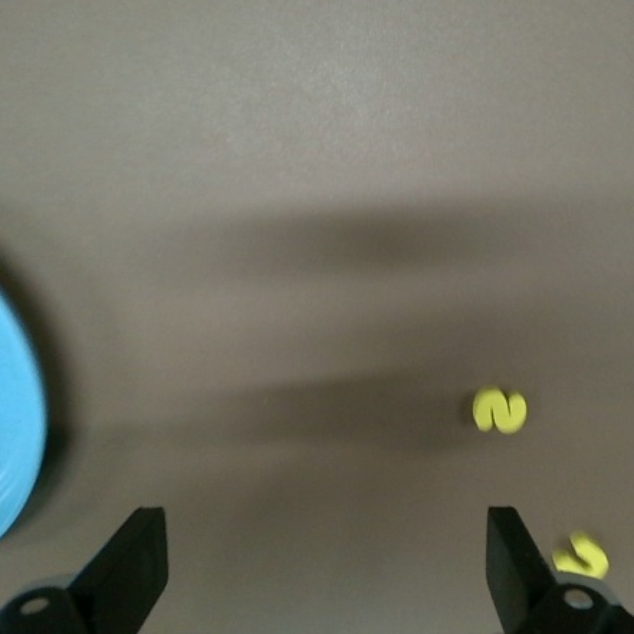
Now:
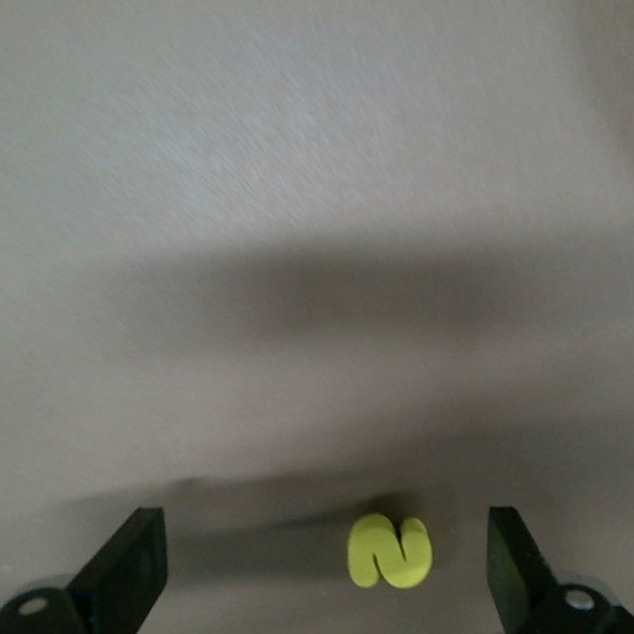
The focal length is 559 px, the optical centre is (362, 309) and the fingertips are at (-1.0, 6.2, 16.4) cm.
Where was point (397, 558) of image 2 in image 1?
[505, 412]
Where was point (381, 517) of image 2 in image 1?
[495, 387]
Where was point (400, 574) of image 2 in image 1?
[505, 424]
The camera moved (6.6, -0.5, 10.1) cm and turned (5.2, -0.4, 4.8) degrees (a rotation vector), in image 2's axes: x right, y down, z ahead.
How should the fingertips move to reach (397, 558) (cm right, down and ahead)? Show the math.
Same point in image 1: (505, 412)
Lens distortion: small
With the camera's turn undone = (505, 412) rotated by (-5.2, 0.4, -4.8) degrees = (523, 453)
Shift in x = 523 - 397 = 126 px
Pixels from centre = 523 - 362 = 161 px
Depth = (focal length * move right - pixels from centre * move ahead) / shift = (559 * 6.6 - 161 * 10.1) / 126 = (3689.4 - 1626.1) / 126 = 2063.3 / 126 = 16.4 cm
Right of the camera = (x - centre x) * depth / focal length = (397 - 362) * 16.4 / 559 = 1.0 cm
Down from the camera = (y - centre y) * depth / focal length = (558 - 309) * 16.4 / 559 = 7.3 cm
From the fingertips = (right, down, depth) - fingertips = (1.0, 7.3, 16.4) - (-1.0, 6.2, 16.4) = (2.0, 1.1, 0.0) cm
Would the fingertips close on that exact spot? maybe
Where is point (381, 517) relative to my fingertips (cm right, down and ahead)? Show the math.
Same point in image 1: (495, 387)
Lens distortion: small
With the camera's turn undone = (495, 387) rotated by (-5.2, 0.4, -4.8) degrees = (510, 428)
Shift in x = 510 - 381 = 129 px
Pixels from centre = 510 - 362 = 148 px
Depth = (focal length * move right - pixels from centre * move ahead) / shift = (559 * 6.6 - 148 * 10.1) / 129 = (3689.4 - 1494.8) / 129 = 2194.6 / 129 = 17.0 cm
Right of the camera = (x - centre x) * depth / focal length = (381 - 362) * 17.0 / 559 = 0.6 cm
Down from the camera = (y - centre y) * depth / focal length = (517 - 309) * 17.0 / 559 = 6.3 cm
From the fingertips = (right, down, depth) - fingertips = (0.6, 6.3, 17.0) - (-1.0, 6.2, 16.4) = (1.6, 0.1, 0.6) cm
Would the fingertips close on that exact spot? maybe
